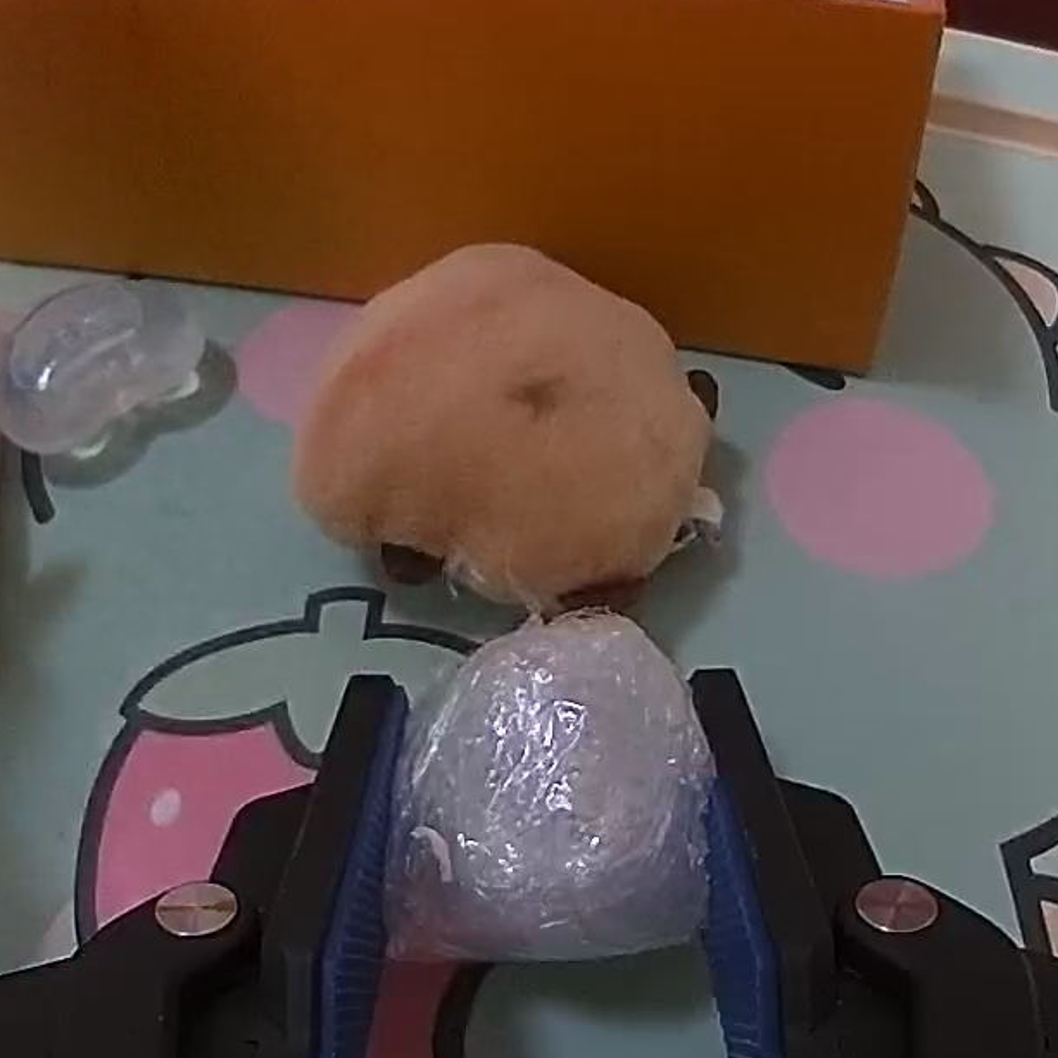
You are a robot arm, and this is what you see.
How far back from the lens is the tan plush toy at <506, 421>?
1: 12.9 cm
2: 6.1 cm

1

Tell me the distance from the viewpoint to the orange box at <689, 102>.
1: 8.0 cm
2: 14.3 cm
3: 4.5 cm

2

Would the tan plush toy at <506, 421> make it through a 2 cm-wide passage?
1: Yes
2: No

2

